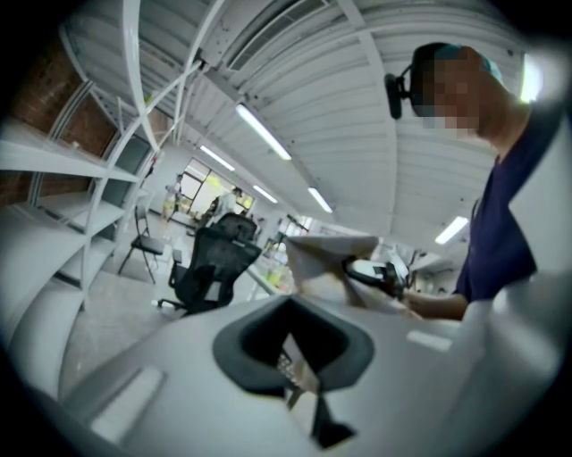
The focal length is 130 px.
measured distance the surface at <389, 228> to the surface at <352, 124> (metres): 3.11
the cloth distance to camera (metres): 0.20
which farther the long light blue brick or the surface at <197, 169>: not in the image
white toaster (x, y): not in this picture
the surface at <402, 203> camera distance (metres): 2.27
